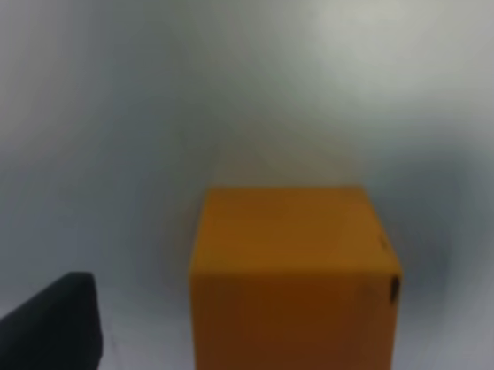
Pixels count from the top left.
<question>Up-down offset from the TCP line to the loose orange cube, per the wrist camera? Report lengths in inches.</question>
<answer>up by 0.5 inches</answer>
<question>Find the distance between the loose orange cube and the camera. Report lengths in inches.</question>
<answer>4.3 inches</answer>
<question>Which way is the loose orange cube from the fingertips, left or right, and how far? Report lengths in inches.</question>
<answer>left by 0.1 inches</answer>
